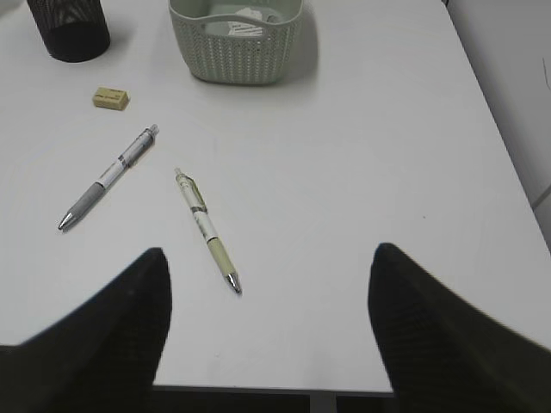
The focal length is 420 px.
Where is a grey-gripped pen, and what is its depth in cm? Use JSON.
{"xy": [106, 177], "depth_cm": 40.8}
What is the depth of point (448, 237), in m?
0.399
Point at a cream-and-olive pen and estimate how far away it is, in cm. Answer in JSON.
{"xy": [206, 230], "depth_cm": 37.9}
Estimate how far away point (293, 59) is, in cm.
55.1
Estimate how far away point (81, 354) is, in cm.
7.0
